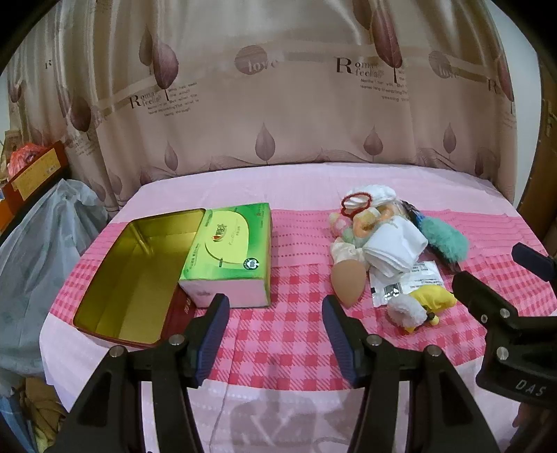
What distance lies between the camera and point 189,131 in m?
0.493

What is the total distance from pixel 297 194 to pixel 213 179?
9.48 inches

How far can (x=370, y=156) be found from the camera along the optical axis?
49.1cm

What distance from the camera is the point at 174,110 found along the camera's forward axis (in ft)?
1.468

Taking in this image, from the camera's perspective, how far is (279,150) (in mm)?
511

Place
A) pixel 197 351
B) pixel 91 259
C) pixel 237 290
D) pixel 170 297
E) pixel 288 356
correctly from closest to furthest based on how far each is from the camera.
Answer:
1. pixel 197 351
2. pixel 288 356
3. pixel 237 290
4. pixel 170 297
5. pixel 91 259

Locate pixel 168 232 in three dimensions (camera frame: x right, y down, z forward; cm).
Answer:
(-19.9, -1.4, 36.4)

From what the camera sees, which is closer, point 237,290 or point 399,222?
point 237,290

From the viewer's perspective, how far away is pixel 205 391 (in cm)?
16.7

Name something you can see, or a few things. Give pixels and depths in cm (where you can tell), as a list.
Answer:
- grey plastic bag (38, 244)
- open gold-lined tin (132, 271): 30.9 cm
- sponge (346, 282): 22.4 cm
- green tissue box (231, 249): 22.9 cm

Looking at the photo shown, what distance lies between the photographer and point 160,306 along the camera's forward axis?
0.841 feet

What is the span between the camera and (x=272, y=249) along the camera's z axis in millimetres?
314

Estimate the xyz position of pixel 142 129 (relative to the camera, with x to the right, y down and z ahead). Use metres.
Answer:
(-0.395, -0.330, 0.487)

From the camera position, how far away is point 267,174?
0.503 metres

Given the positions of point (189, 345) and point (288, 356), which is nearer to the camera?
point (189, 345)

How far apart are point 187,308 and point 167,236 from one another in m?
0.190

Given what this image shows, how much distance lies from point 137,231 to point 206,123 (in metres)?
0.325

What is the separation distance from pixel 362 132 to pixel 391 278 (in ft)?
1.273
